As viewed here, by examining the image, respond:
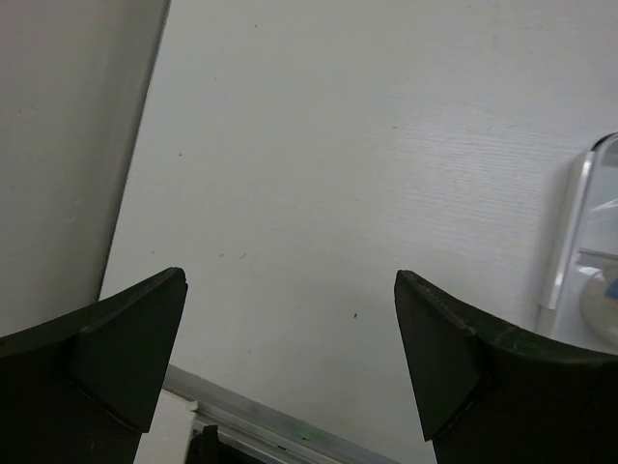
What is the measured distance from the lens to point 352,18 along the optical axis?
37.8 cm

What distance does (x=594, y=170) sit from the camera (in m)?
0.261

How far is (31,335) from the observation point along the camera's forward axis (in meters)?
0.081

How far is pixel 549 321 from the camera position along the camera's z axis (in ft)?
0.897

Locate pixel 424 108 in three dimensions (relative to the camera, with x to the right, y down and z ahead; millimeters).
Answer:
(113, -117, 348)

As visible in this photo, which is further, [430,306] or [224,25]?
[224,25]

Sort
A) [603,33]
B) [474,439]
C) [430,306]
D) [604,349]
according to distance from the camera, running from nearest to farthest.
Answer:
[474,439]
[430,306]
[604,349]
[603,33]

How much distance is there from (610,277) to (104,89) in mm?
554

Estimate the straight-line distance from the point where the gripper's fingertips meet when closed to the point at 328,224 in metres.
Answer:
0.225

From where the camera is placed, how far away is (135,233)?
45.2 cm

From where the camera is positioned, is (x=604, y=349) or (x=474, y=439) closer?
(x=474, y=439)

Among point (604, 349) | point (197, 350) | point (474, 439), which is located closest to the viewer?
point (474, 439)

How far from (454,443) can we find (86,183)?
1.660 ft

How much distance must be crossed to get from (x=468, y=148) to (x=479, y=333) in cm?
28.8

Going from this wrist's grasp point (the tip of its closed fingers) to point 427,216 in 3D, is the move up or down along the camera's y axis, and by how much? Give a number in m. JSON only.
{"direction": "up", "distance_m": 0.034}

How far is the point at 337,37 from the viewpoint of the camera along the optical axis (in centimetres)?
38.2

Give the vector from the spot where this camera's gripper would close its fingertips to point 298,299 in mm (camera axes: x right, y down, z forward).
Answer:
(2, 46, 226)

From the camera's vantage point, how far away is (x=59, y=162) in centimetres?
43.7

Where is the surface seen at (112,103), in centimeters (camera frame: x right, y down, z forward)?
(-24.2, -16.8, 48.1)

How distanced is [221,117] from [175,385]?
0.303 metres

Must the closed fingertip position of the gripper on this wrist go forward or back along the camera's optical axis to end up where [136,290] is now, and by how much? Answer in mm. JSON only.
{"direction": "back", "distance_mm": 35}

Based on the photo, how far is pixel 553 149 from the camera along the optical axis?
1.017 ft

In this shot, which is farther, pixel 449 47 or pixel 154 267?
pixel 154 267

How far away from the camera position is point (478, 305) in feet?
1.053

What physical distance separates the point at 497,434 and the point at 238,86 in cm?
41.5

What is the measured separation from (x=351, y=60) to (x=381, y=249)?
0.625 ft

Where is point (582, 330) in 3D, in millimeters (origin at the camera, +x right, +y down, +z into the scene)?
(216, 73, 288)
